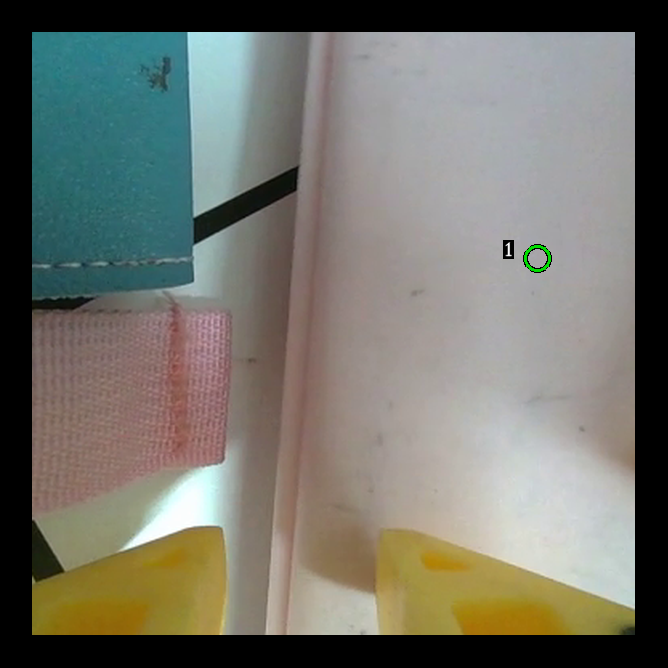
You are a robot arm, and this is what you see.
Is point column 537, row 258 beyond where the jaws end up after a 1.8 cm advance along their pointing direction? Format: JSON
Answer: {"estimate": true}
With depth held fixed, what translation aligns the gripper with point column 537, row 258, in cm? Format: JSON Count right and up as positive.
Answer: {"right_cm": 4.4, "up_cm": 3.1}
